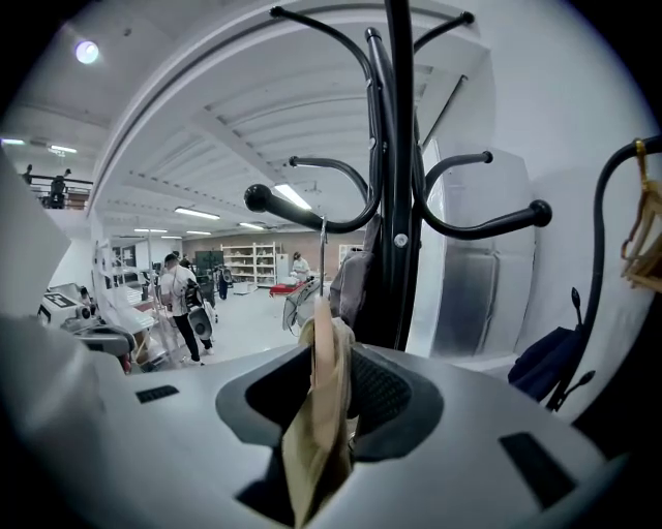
- the coat rack at pixel (398, 155) depth from viewpoint: 10.6 centimeters
- the point at (222, 139) or the point at (226, 236) farther away: the point at (226, 236)
- Distance (the point at (222, 139), the coat rack at pixel (398, 155)): 188.2 centimeters
